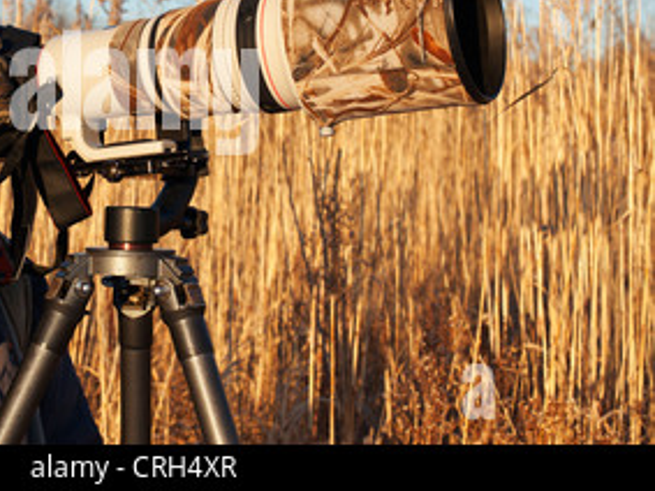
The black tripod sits 1.83 m from the camera.
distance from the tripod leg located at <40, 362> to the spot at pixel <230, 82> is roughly 0.44 m
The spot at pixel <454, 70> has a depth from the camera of 1.68 m.
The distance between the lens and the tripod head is 1.92 m.
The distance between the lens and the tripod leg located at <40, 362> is 1.77 m.
